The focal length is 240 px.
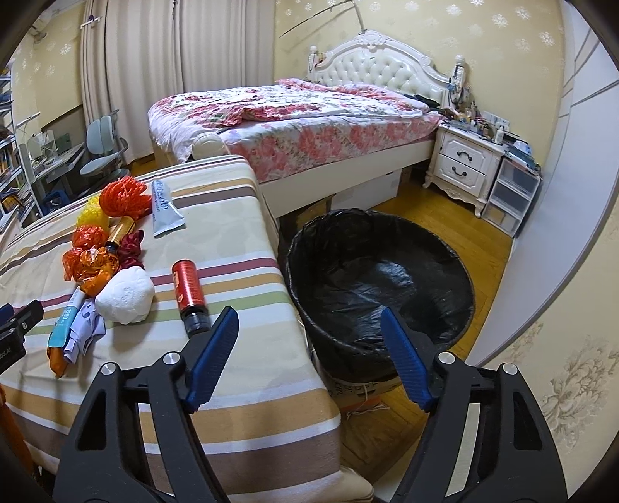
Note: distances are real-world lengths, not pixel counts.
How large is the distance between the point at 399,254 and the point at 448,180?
1506 mm

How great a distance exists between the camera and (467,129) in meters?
1.329

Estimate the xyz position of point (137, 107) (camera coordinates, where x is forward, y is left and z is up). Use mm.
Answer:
(1769, 1932, 1585)

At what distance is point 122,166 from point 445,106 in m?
3.374

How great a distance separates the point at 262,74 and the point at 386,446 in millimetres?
3688

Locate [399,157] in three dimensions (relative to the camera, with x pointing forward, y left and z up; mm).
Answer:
(1305, -538, 561)

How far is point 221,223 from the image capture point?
0.862 feet

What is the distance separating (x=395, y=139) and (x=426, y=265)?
1057mm

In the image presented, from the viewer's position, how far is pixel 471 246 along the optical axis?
3.976 ft

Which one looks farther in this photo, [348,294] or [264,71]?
[264,71]

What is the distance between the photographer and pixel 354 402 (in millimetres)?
424

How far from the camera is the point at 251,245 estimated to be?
23.8 cm

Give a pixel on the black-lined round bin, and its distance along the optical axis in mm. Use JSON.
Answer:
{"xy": [381, 279], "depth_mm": 415}

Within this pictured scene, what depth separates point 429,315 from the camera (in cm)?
32.0

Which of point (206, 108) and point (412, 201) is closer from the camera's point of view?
point (206, 108)

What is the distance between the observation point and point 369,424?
580mm

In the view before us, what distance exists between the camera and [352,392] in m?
0.414

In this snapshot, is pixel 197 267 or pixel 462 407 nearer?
pixel 462 407

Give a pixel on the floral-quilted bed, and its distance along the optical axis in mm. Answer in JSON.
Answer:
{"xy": [302, 120], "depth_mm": 790}
